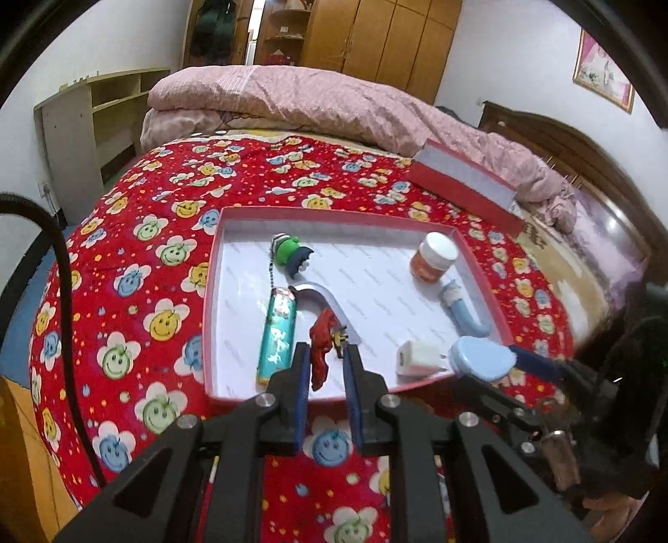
> the depth at the teal lighter located at x=276, y=337?
18.3 cm
> Camera-to-point at x=483, y=224 range?
42.5 cm
> Where along the depth axis is the white plug adapter located at x=420, y=358, counting from the camera?
18.4 cm
> ok so the point at x=400, y=251 and the point at x=527, y=217, which one is further away from the camera in this shot
the point at x=527, y=217
> Is the point at x=467, y=166 or the point at x=144, y=378 the nearer one?
the point at x=144, y=378
